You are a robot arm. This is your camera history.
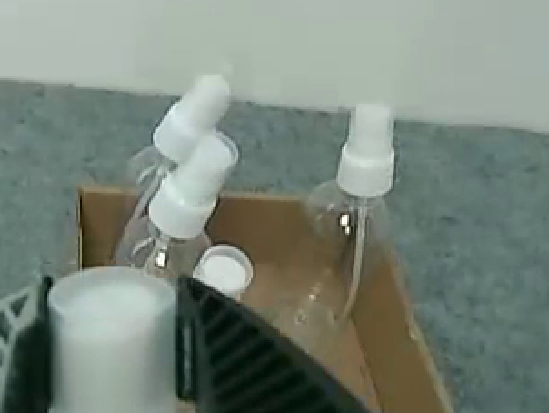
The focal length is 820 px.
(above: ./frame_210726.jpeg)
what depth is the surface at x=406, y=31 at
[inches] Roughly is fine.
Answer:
23
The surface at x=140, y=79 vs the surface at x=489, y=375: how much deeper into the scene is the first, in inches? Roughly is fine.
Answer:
5
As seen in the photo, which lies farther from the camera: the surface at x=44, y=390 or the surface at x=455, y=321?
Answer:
surface at x=455, y=321
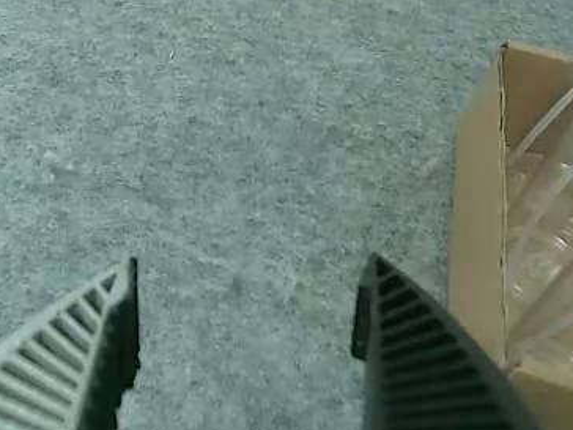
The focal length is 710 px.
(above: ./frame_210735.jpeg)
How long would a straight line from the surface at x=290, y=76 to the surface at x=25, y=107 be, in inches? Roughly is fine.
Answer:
5
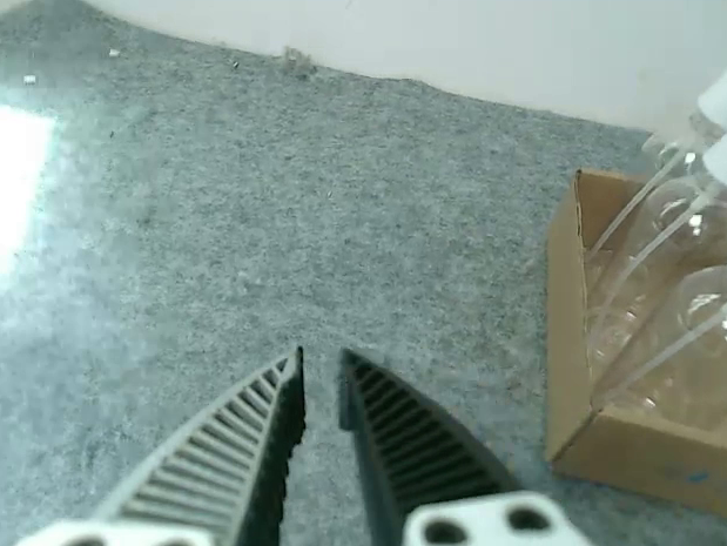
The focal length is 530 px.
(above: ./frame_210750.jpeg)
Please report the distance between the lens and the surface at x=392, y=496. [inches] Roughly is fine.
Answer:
3
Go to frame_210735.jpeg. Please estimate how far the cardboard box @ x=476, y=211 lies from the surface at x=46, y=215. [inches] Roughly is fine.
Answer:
7
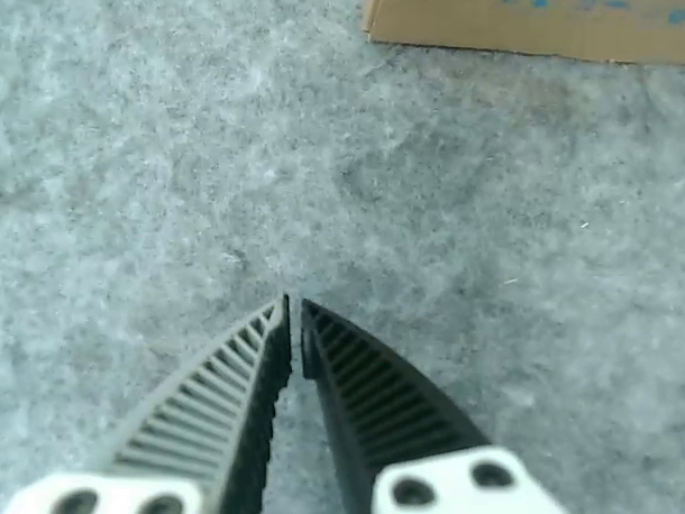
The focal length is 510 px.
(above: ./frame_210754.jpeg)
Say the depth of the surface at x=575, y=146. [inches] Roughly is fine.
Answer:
8
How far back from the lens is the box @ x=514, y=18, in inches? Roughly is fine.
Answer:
7
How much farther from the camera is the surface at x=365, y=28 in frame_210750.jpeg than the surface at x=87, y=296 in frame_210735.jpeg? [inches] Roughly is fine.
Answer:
16
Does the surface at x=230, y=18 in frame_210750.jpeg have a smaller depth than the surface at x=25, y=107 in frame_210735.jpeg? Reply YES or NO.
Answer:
NO
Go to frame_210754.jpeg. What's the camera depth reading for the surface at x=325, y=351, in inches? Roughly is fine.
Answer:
5
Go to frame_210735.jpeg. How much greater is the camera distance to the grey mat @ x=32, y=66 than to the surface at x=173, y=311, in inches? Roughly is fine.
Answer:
2
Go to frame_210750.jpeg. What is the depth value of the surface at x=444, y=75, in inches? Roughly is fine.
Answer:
20
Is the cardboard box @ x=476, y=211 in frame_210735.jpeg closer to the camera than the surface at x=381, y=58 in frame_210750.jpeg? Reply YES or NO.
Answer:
YES
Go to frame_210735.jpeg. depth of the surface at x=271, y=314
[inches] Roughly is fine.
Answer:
11
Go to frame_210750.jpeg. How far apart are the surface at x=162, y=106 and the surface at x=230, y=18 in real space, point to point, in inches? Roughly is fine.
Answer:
6
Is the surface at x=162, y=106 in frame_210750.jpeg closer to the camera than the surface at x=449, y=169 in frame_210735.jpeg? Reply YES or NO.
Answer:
NO
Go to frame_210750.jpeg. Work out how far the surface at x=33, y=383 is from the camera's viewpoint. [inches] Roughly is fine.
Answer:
11
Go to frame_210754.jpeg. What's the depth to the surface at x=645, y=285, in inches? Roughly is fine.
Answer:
7
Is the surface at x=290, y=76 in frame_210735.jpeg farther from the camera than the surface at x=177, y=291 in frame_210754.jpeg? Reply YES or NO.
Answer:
YES
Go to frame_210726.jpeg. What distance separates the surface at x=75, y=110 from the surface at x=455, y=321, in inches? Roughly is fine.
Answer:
10
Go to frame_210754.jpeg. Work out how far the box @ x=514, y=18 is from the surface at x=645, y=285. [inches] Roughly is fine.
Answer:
4
